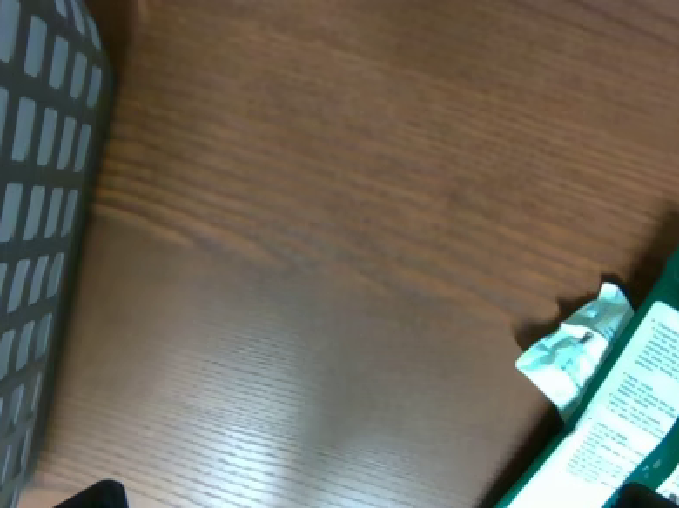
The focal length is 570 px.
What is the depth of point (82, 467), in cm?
39.1
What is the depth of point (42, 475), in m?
0.392
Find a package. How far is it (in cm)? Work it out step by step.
Pixel: (559, 362)
Edge pixels: (541, 389), (631, 309)
Apparent size = sqrt((631 - 541)**2 + (389 - 309)**2) = 120 px
Physical size ~ 7.6 cm
Depth = focal length * physical size / apparent size = 570 * 7.6 / 120 = 36.1 cm
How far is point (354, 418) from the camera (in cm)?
38.6
